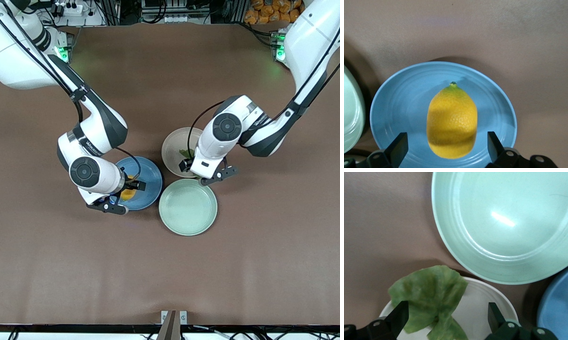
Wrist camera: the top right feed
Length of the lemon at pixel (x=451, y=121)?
My estimate is 8.8 cm.
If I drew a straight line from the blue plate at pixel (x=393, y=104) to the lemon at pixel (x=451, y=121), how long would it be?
Close to 9.4 cm.
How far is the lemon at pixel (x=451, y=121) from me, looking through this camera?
About 14.0 cm.
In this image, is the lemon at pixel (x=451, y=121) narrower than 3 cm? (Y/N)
N
